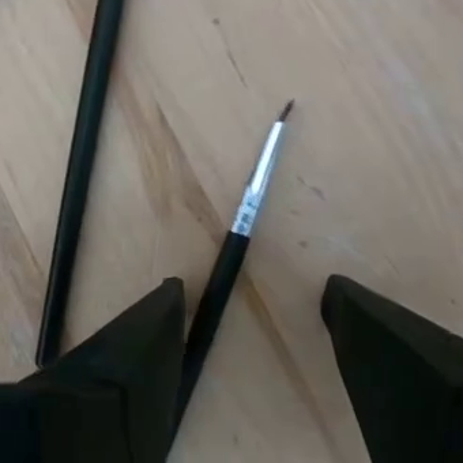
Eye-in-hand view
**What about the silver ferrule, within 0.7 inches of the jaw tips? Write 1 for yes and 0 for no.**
0

